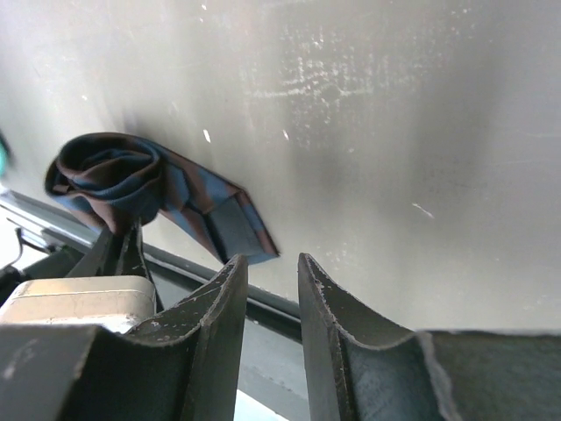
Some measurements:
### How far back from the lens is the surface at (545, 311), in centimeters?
About 14.4 centimeters from the camera.

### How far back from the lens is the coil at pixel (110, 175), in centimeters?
About 22.2 centimeters from the camera.

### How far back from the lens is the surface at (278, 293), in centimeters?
About 25.1 centimeters from the camera.

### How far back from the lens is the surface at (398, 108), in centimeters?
About 14.1 centimeters from the camera.

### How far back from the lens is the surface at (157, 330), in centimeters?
About 7.1 centimeters from the camera.

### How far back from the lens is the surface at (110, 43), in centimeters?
About 23.3 centimeters from the camera.

